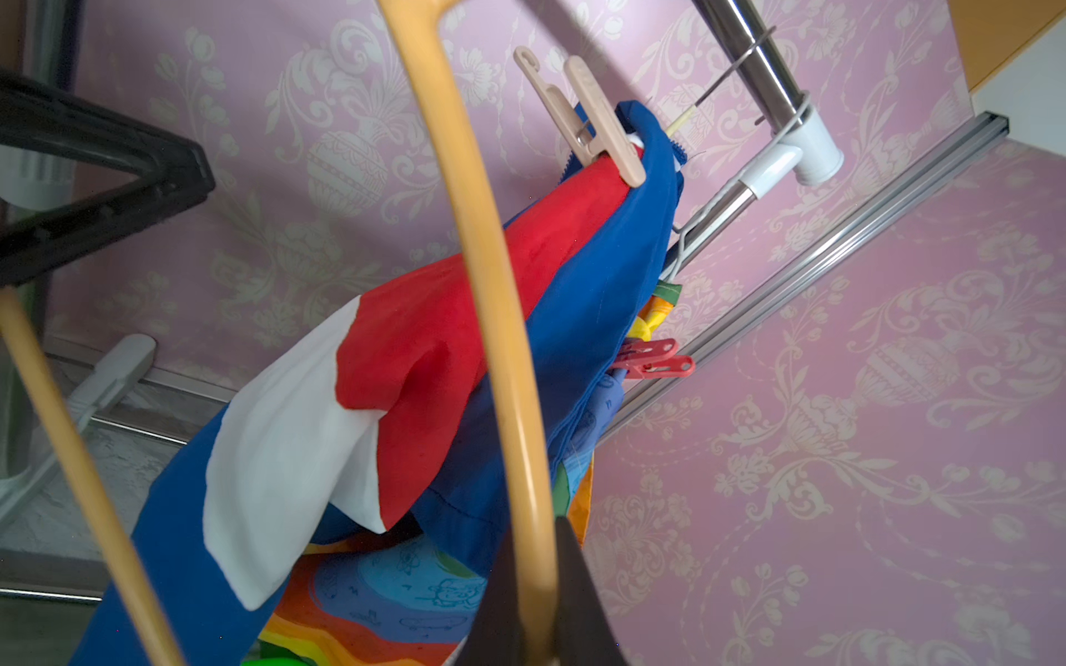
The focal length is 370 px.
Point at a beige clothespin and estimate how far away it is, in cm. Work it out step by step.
Pixel: (608, 142)
Opposite edges: (559, 129), (606, 99)
Size in the image = √((606 − 559)² + (129 − 99)²) = 56 px
Real size ≈ 2.5 cm
Distance from the camera = focal length × real size ÷ size in the image = 370 × 2.5 ÷ 56 = 16.5 cm
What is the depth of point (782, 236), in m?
0.578
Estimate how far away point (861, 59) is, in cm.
43.9
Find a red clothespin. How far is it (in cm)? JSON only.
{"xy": [645, 359], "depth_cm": 21.3}
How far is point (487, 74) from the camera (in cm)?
39.2
